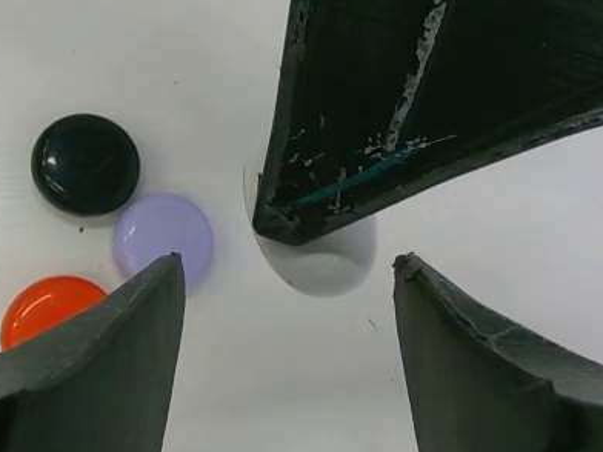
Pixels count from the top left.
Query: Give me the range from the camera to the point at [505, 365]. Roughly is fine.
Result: 3 in
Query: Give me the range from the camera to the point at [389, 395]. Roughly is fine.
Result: 14 in
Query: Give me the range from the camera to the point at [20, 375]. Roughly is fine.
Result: 3 in
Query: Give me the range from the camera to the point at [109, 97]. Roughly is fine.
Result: 12 in
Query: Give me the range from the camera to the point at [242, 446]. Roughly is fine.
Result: 12 in
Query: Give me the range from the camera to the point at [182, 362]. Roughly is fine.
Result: 12 in
